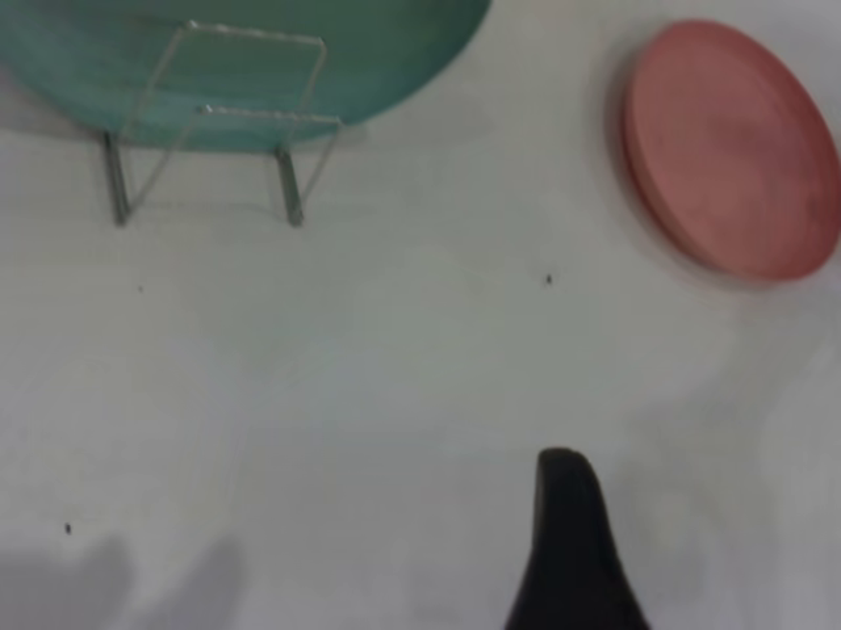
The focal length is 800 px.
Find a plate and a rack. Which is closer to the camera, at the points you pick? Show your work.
Plate: pixel (732, 145), depth ≈ 41.8 cm
Rack: pixel (291, 190), depth ≈ 30.6 cm
Compare the depths: 30.6 < 41.8
Answer: rack
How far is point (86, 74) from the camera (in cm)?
24.2
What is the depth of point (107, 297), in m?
0.27
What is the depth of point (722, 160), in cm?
41.1
